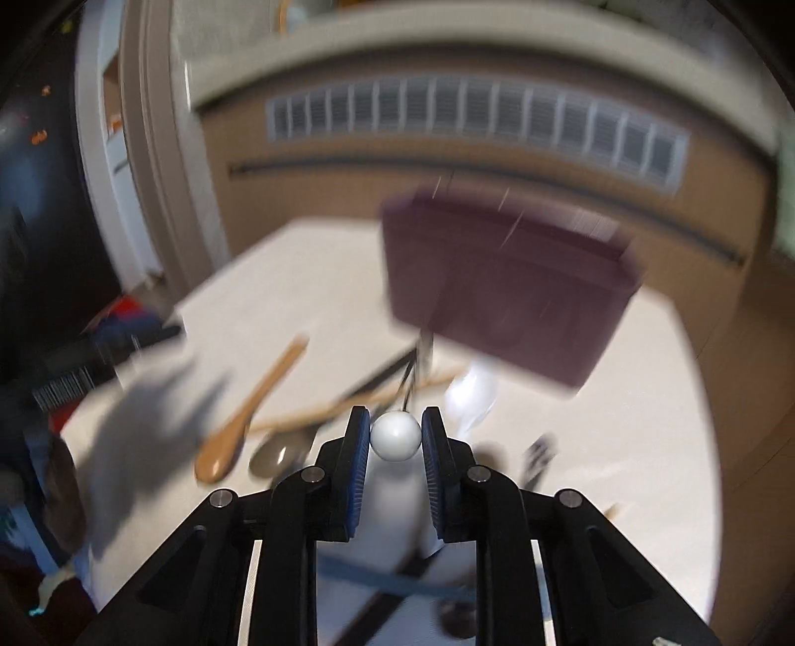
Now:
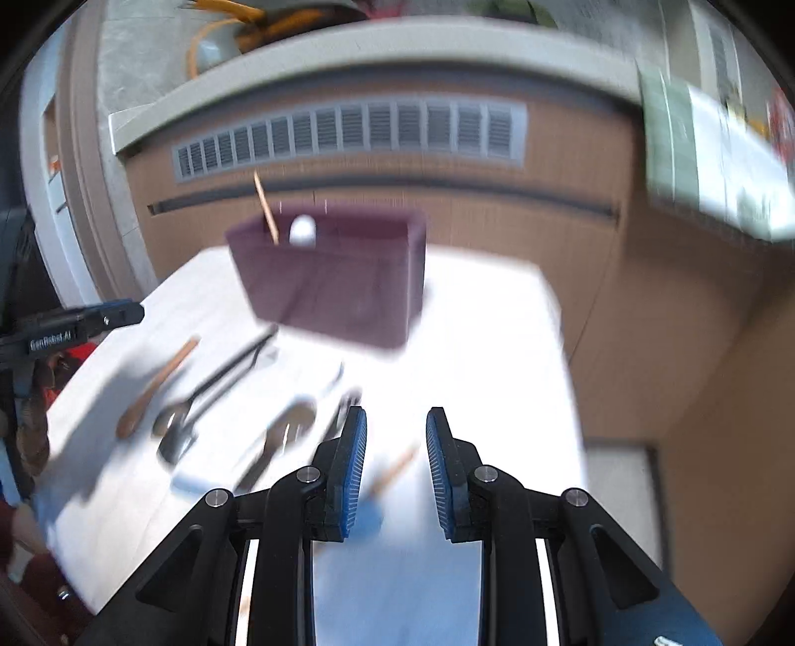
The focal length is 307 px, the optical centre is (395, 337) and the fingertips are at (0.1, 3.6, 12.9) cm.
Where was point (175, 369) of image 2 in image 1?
[277, 381]
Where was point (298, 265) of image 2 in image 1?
[480, 267]
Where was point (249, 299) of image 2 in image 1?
[391, 294]
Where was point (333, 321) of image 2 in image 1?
[506, 342]
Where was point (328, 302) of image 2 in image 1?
[507, 319]
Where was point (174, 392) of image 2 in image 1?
[281, 416]
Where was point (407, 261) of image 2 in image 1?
[631, 298]
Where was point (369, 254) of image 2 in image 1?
[586, 277]
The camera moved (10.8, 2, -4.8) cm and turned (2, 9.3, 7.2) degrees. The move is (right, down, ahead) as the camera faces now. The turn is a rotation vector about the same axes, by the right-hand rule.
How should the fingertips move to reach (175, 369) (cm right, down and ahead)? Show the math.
Match in image 1: (277, 381)
Lens distortion: too large to triangulate
Depth ~ 25.9 cm
Right of the camera ~ -23.0 cm
Down from the camera ~ 3.4 cm
Offset = (right, down, depth) - fingertips = (-23.0, 3.4, 25.9) - (0.1, 3.6, 12.9) = (-23.1, -0.2, 13.0) cm
Is that point where the fingertips would close? no
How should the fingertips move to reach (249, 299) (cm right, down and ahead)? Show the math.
Match in image 1: (391, 294)
Lens distortion: too large to triangulate
Depth ~ 29.3 cm
Right of the camera ~ -15.2 cm
Down from the camera ~ -4.0 cm
Offset = (right, down, depth) - fingertips = (-15.2, -4.0, 29.3) - (0.1, 3.6, 12.9) = (-15.3, -7.6, 16.4) cm
Is that point where the fingertips would close? no
